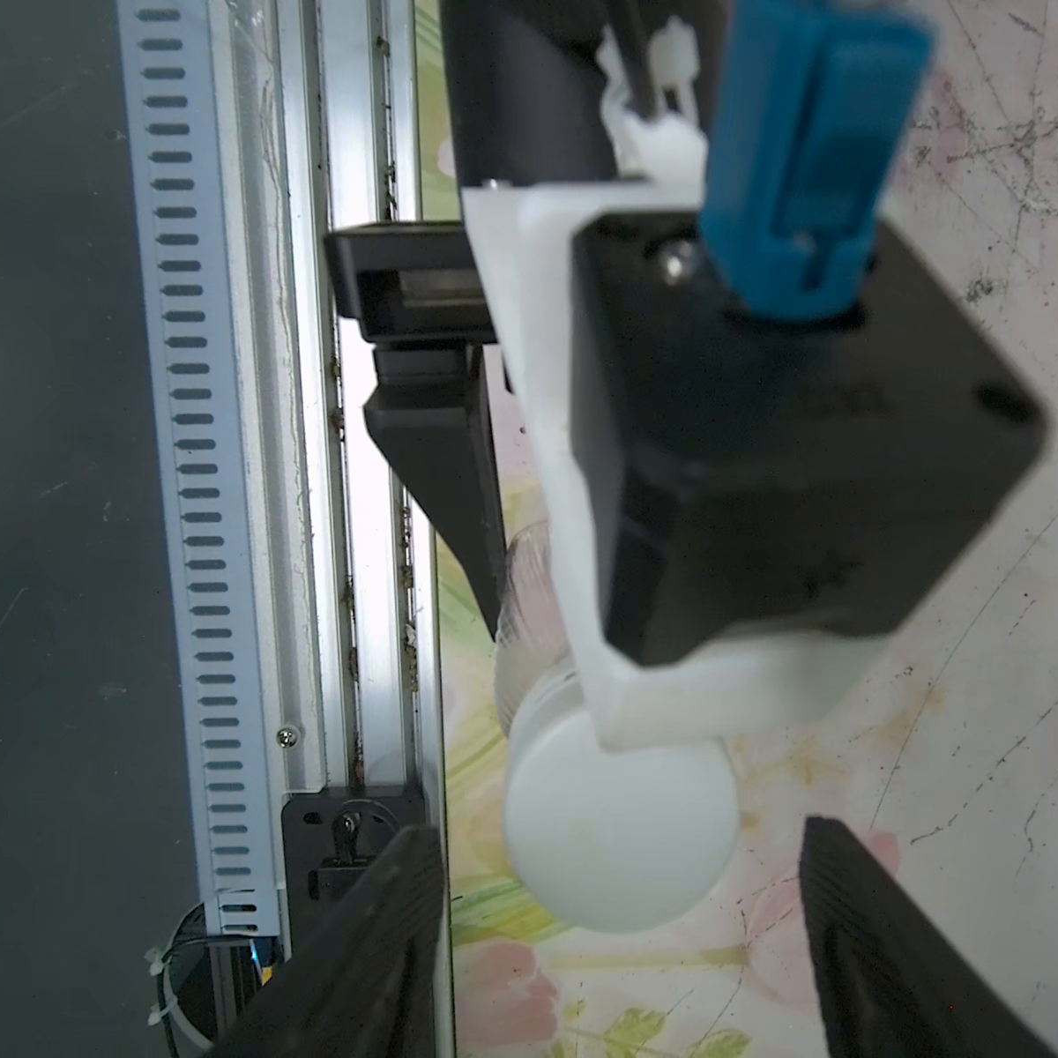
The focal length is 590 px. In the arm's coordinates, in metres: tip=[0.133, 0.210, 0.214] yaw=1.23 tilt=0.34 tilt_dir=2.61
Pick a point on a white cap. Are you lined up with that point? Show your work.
White cap: at (621, 824)
Where the gripper would land: (619, 854)
Error right in the image ≈ 0.000 m
Error up in the image ≈ 0.006 m
Image right, in the arm's axes = (cos(yaw), sin(yaw)) = (cos(1.23), sin(1.23)) = (0.334, 0.942)
Image up, in the arm's axes = (-sin(yaw), cos(yaw)) = (-0.942, 0.334)
Move = error right × image right + error up × image up = 0.000 × (0.334, 0.942) + 0.006 × (-0.942, 0.334) = (-0.006, 0.002) m
Goal = tip + move = (0.133, 0.210) + (-0.006, 0.002) = (0.127, 0.212) m
Distance to move = √((-0.006)² + 0.002²) = 0.006 m
Lined up (within 0.02 m)? 0.006 < 0.02, so yes
